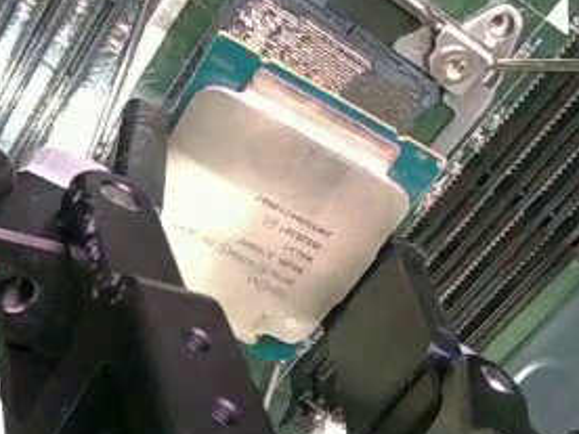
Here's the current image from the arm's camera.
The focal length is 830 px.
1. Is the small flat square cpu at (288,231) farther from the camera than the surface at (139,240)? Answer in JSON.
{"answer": true}
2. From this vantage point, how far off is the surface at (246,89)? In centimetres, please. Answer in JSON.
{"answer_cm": 13.7}
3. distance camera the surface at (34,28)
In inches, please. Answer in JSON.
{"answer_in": 7.2}
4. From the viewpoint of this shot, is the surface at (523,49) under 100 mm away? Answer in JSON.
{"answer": false}
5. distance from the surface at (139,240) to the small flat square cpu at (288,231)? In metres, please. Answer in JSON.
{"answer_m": 0.047}
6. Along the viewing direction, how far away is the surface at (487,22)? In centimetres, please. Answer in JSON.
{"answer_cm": 19.1}
